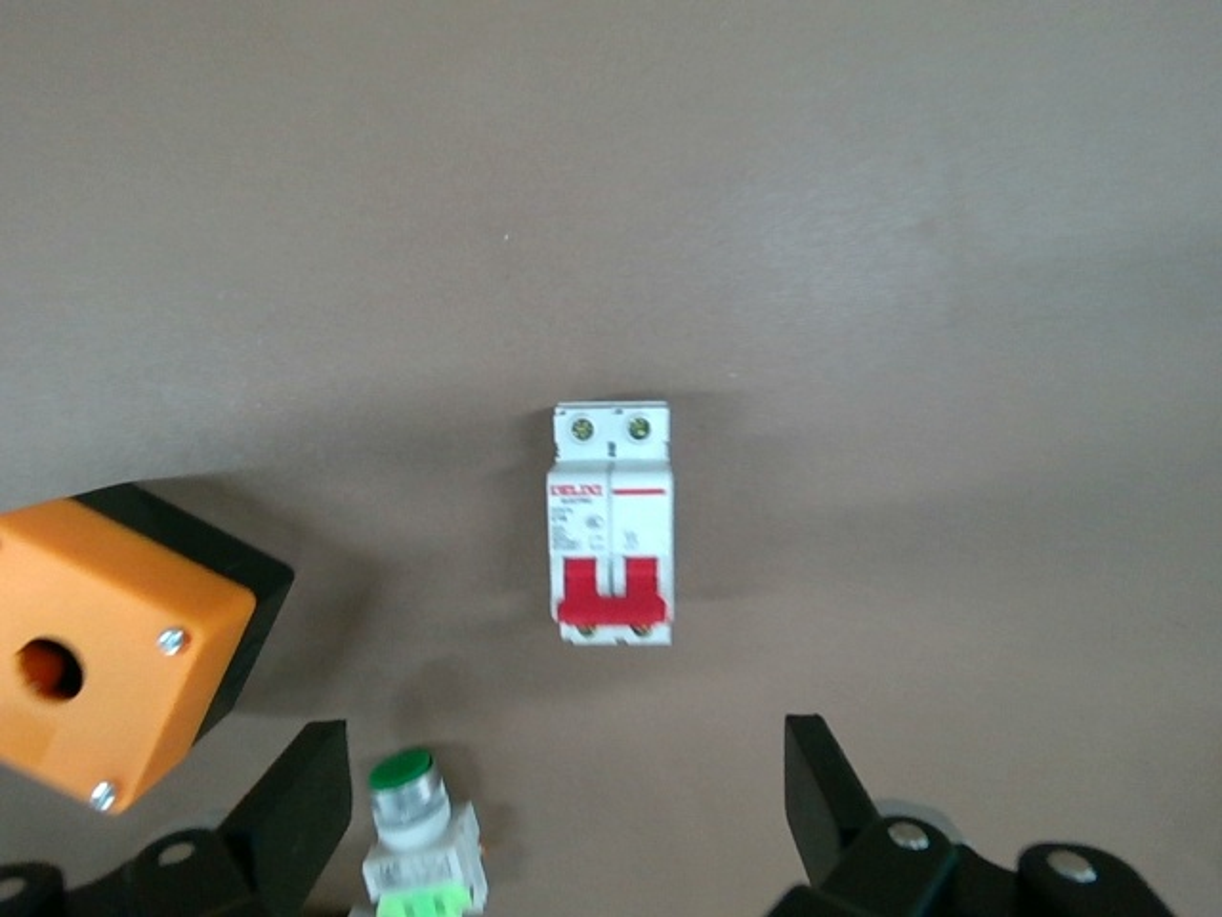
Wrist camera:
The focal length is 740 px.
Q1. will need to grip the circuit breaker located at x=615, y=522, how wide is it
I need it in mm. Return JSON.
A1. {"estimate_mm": 36}

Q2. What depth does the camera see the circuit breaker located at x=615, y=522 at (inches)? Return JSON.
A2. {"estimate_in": 8.4}

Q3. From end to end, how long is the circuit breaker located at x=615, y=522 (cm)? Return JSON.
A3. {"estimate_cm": 7.9}

